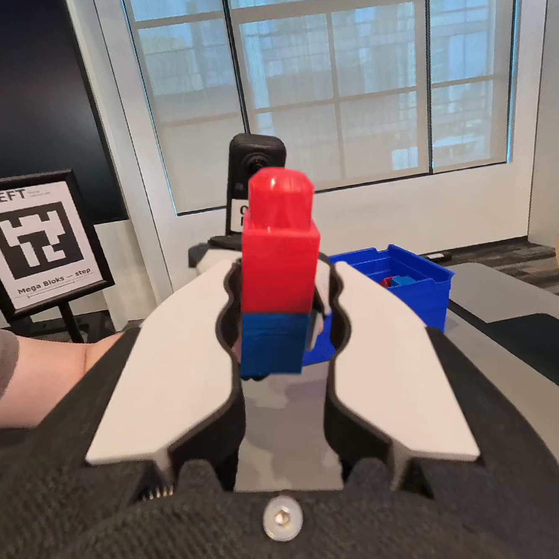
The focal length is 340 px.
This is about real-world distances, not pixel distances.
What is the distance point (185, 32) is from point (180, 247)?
160.9 centimetres

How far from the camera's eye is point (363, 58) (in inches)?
106.08

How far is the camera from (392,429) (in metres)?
0.07

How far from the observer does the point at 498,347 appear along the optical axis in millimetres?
463

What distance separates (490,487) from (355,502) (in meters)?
0.03

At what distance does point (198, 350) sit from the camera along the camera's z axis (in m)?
0.09

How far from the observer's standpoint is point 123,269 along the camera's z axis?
2.69 m

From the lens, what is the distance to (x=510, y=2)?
8.706 feet

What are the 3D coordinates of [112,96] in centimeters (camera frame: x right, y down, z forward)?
(-117.1, -129.2, 242.5)

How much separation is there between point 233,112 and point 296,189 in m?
2.93

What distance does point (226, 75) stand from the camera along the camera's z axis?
2.64 metres

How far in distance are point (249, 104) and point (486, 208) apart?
2.29m

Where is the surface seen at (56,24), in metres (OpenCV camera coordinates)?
(-0.756, -0.865, 1.177)

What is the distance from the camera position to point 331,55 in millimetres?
2669

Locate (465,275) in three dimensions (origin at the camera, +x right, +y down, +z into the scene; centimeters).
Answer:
(40.2, -1.0, 72.0)

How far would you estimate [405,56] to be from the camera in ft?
8.90

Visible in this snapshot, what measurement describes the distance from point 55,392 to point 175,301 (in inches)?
15.19

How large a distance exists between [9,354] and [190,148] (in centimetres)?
268.4
